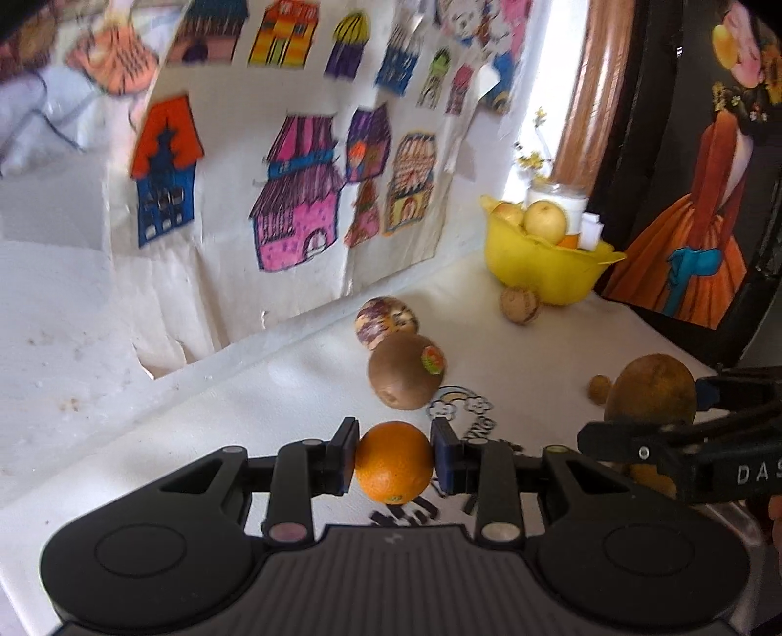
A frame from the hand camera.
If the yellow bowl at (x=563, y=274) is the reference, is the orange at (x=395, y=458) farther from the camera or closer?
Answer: Closer
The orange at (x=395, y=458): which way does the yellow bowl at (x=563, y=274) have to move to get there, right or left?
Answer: Left
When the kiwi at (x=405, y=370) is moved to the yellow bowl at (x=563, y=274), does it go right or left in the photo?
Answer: Right
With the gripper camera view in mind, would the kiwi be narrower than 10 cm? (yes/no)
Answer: Yes
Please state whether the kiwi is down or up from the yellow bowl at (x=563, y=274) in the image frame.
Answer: Down
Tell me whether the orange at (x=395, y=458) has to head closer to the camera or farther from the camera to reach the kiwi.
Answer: Farther
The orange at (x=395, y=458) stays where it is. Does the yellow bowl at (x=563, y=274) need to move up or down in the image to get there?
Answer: Down
